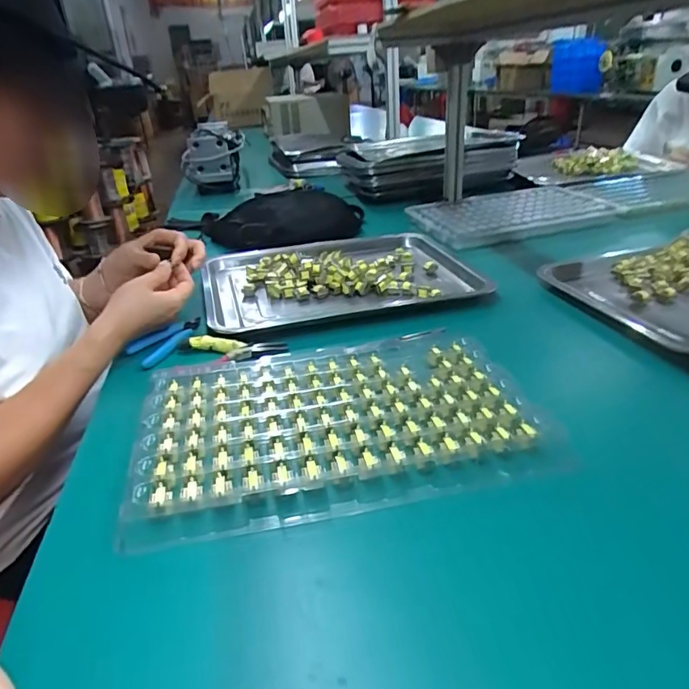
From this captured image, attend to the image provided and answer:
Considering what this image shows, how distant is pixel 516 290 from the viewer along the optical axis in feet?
2.168

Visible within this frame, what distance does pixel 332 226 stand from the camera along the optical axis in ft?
2.879

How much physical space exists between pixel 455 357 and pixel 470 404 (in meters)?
0.081

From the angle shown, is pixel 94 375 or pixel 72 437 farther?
pixel 72 437

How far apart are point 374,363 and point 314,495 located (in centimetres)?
17.2

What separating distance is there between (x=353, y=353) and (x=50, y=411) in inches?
12.25

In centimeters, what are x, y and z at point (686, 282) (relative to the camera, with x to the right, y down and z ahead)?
(44.0, -7.9, 65.4)

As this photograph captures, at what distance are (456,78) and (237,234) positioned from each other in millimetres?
478

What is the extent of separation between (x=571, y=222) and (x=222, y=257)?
0.595m

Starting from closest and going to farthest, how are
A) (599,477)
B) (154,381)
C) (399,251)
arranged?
(599,477) → (154,381) → (399,251)

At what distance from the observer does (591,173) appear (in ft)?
3.848

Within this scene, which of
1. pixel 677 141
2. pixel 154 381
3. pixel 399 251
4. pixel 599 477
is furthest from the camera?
pixel 677 141

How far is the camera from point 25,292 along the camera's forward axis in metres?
0.588

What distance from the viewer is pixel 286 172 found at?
1.435 m

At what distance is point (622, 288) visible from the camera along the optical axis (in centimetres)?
67.9

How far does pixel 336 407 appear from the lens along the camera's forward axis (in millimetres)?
457

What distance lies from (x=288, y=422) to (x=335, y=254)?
1.188ft

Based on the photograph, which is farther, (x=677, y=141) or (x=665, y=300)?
(x=677, y=141)

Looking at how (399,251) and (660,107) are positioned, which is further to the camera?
(660,107)

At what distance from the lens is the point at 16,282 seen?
582 millimetres

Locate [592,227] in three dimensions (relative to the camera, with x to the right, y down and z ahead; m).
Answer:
(0.431, -0.203, 0.885)

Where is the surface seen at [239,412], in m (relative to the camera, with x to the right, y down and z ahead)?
(-0.094, 0.060, 0.456)

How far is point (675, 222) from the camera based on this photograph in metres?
0.903
